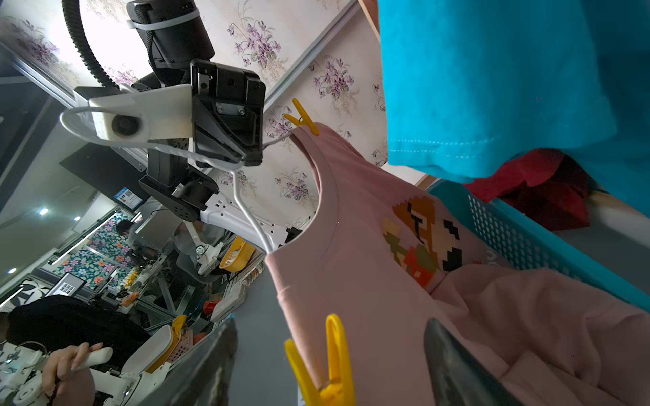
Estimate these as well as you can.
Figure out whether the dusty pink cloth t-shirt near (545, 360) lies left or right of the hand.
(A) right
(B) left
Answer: A
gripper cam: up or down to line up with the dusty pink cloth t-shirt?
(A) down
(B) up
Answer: A
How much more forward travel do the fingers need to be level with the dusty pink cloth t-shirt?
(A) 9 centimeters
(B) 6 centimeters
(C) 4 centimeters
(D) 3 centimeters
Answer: B
